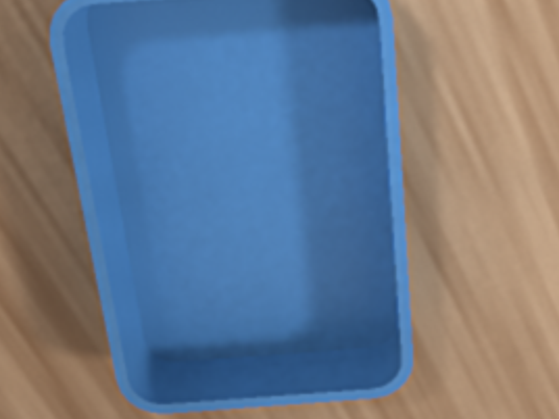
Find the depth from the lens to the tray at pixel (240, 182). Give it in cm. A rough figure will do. 19 centimeters
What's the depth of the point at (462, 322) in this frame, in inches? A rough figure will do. 8 inches
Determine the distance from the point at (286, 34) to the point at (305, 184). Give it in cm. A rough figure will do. 3 centimeters
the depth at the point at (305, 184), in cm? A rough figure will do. 19 centimeters
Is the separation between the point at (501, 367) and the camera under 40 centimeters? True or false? true
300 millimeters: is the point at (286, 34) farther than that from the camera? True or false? false
